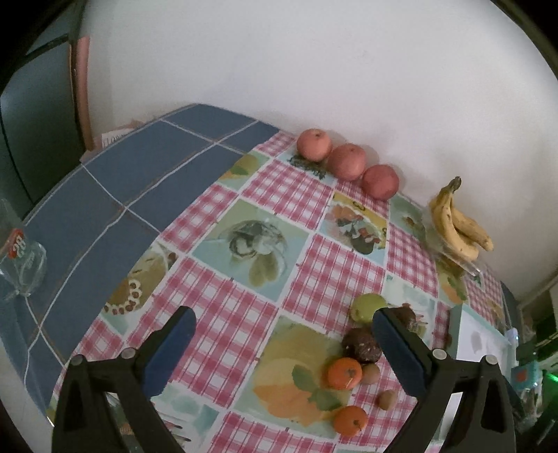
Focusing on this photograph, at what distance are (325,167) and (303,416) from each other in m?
0.427

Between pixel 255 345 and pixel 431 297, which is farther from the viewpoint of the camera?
pixel 431 297

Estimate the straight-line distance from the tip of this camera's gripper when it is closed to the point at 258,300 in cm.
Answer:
10.2

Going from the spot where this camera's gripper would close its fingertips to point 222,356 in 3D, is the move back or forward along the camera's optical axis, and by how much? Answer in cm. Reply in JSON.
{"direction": "forward", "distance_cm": 5.3}

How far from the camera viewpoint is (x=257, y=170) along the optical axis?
1.129ft

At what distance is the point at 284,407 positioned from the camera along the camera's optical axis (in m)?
0.167

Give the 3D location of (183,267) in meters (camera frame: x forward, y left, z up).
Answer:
(0.223, 0.111, -0.025)

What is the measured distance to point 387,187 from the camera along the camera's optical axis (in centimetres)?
36.7

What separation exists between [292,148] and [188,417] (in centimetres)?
47.8

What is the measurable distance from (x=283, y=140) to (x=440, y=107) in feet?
1.191

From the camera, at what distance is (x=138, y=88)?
486 mm

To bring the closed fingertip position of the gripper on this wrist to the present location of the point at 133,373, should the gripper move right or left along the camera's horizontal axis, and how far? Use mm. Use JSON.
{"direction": "left", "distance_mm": 51}

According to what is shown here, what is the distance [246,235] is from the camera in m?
0.271

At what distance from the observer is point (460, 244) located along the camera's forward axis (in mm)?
302

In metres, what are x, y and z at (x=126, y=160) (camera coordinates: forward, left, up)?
(0.291, 0.285, 0.155)

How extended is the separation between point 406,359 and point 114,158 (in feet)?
1.568

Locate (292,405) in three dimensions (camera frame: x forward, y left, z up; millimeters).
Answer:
(170, -10, -160)

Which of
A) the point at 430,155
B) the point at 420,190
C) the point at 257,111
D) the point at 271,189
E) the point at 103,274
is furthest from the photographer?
the point at 257,111

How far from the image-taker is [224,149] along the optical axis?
36.6cm

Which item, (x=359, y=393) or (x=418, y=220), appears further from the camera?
(x=418, y=220)

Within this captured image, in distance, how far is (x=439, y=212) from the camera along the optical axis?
31.3 centimetres

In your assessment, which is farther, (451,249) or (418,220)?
(418,220)

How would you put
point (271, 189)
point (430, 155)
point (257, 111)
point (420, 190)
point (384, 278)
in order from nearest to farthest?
point (384, 278) → point (271, 189) → point (430, 155) → point (420, 190) → point (257, 111)

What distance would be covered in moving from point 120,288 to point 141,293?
29 millimetres

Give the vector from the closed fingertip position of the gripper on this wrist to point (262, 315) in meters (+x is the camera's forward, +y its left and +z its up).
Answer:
(0.088, 0.021, -0.040)

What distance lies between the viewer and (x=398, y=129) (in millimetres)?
361

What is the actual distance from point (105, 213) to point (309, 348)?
0.322m
